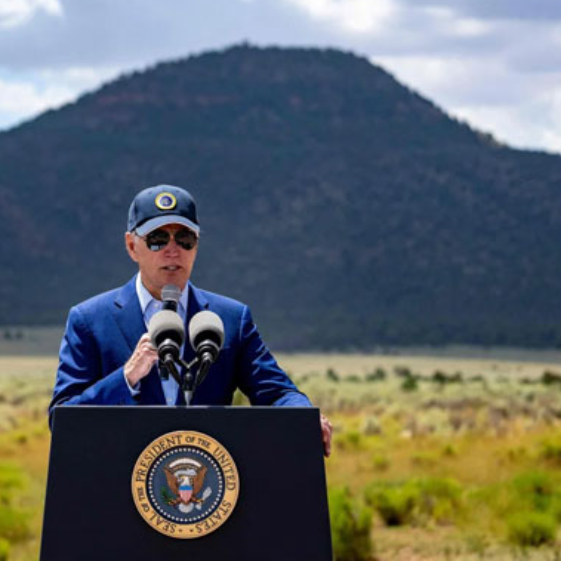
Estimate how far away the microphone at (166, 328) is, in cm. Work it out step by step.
Edges: (166, 285), (166, 379)
Actual size across the line of sight ≈ 32.2 cm
Size in the image = 379 − 285 = 94 px
Focal length ≈ 1450 px
Depth = focal length × actual size / size in the image = 1450 × 32.2 / 94 = 496.7 cm
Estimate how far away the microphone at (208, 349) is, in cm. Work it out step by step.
Edges: (198, 312), (205, 378)
Actual size across the line of sight ≈ 22.2 cm
Size in the image = √((205 − 198)² + (378 − 312)²) = 66 px
Depth = focal length × actual size / size in the image = 1450 × 22.2 / 66 = 487.7 cm
